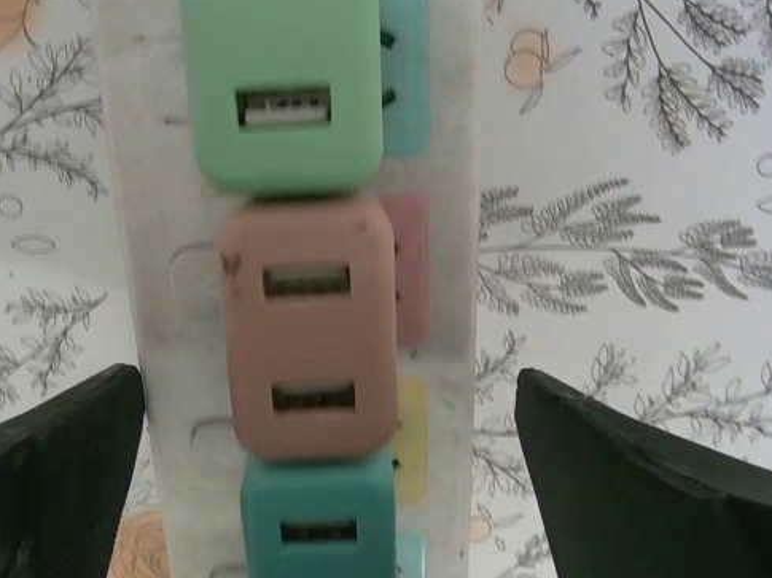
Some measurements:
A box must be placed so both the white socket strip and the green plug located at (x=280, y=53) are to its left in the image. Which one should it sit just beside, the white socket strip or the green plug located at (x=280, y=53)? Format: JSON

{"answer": "the green plug"}

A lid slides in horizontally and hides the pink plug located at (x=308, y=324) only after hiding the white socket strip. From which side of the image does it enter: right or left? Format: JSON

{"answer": "left"}

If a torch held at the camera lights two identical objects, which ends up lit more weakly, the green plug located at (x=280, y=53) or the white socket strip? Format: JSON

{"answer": "the white socket strip"}

